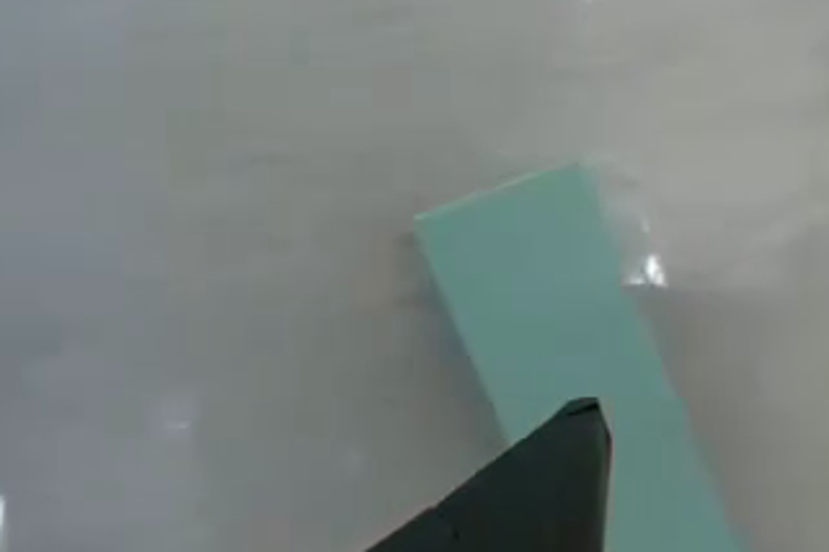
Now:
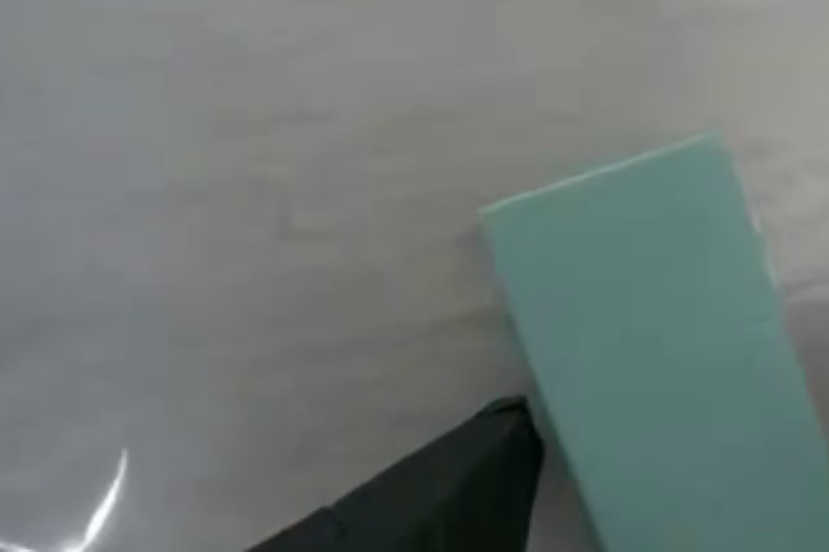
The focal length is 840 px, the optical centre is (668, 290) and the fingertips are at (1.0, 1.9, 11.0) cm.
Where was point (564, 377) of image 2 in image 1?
[487, 345]
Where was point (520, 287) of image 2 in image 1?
[452, 283]
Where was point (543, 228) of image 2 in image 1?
[465, 233]
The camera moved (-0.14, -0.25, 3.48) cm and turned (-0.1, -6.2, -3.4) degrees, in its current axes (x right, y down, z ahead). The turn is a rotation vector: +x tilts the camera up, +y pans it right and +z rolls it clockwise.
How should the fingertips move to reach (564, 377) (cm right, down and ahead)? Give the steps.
Same point in image 1: (487, 345)
Lens distortion: small
With the camera's turn undone = (487, 345) rotated by (0.1, 6.2, 3.4) degrees = (577, 335)
Parallax in y = 335 - 377 = -42 px
Pixels from centre = 335 - 290 = 45 px
Depth = (focal length · move down - pixels from centre · move ahead) / parallax = (840 · (-0.25) - 45 · 3.48) / (-42) = (-210 - 156.6) / (-42) = -366.6 / (-42) = 8.7 cm
Right of the camera = (x - centre x) · depth / focal length = (564 - 668) · 8.7 / 840 = -1.1 cm
Down from the camera = (y - centre y) · depth / focal length = (377 - 290) · 8.7 / 840 = 0.9 cm
From the fingertips = (right, down, depth) - fingertips = (-1.1, 0.9, 8.7) - (1.0, 1.9, 11.0) = (-2.1, -1.0, -2.3) cm
Would closing now pinch that exact spot? maybe
